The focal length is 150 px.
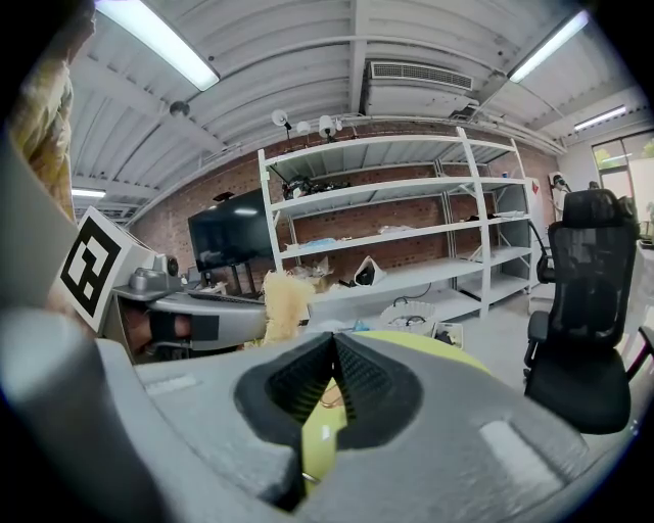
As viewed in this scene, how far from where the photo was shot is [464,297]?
1451 mm

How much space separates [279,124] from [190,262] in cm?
253.7

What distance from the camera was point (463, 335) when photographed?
3.662 ft

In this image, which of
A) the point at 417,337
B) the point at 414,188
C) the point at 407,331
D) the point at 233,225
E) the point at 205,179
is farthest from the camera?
the point at 205,179

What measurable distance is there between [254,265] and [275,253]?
93.9cm

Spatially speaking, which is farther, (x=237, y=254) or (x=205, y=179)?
(x=205, y=179)

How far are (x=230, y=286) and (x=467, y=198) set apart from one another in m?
3.669

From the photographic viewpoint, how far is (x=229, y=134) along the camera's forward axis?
1.748 meters

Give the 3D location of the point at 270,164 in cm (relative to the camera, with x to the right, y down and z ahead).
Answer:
(-53.4, -82.3, 122.6)

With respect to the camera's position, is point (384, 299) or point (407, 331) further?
point (384, 299)

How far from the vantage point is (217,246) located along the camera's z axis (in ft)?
5.152

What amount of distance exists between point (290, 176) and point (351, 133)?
1.034 m

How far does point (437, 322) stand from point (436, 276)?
0.459 m

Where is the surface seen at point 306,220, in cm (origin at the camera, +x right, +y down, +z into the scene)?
(-29.7, -45.6, 190.6)

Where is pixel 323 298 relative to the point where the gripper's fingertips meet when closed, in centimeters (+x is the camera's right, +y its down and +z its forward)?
(-4.7, 31.4, 120.0)

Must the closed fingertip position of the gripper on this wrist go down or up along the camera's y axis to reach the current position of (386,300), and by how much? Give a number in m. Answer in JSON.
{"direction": "down", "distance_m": 0.523}

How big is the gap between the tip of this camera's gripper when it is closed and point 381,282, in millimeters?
1377

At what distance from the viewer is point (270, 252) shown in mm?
1506

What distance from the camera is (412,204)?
179.6 centimetres

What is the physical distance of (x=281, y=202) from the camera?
1.240 m

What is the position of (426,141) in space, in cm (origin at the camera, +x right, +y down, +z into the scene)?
(90.6, -107.6, 111.0)

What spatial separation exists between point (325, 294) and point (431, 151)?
1.924 metres

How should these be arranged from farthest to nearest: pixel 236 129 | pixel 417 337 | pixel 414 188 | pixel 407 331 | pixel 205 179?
1. pixel 205 179
2. pixel 236 129
3. pixel 414 188
4. pixel 407 331
5. pixel 417 337

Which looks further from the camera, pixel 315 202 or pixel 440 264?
pixel 440 264

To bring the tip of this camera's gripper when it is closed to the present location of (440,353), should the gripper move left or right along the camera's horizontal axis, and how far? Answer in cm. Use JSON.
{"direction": "right", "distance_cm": 30.6}

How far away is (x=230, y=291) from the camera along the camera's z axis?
2.021 meters

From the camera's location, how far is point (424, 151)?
1.365 metres
